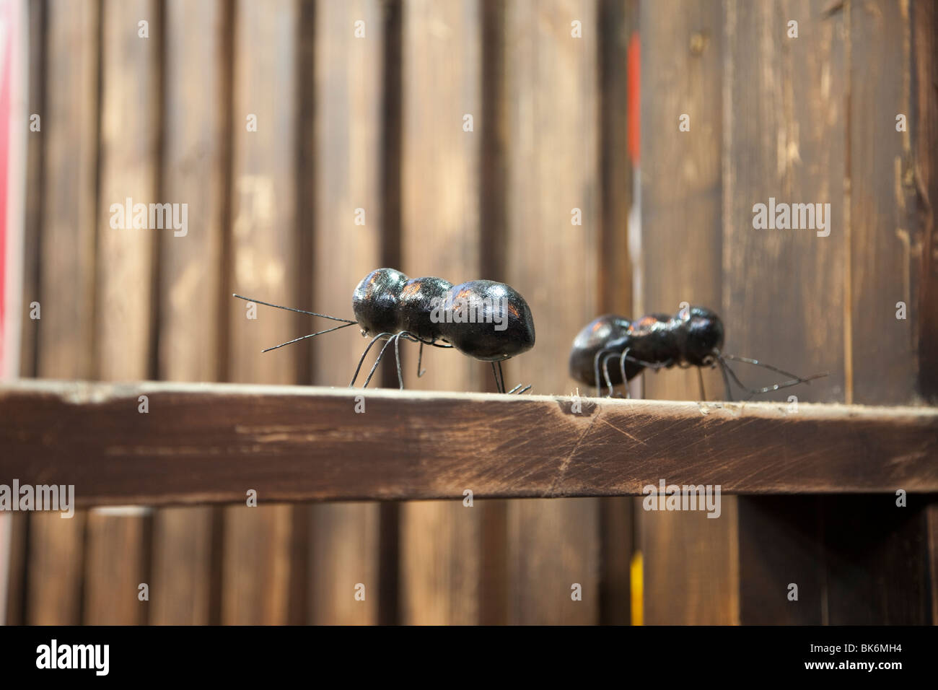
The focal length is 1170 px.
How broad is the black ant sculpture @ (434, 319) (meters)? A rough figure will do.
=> 0.05 m.
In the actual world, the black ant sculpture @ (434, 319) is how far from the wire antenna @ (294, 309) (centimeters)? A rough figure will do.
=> 9 cm.
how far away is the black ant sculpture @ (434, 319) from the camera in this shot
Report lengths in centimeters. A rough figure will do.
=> 65 cm.
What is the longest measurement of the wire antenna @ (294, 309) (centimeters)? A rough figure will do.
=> 7 cm.
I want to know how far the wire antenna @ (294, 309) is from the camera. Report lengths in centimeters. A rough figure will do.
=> 68 cm.
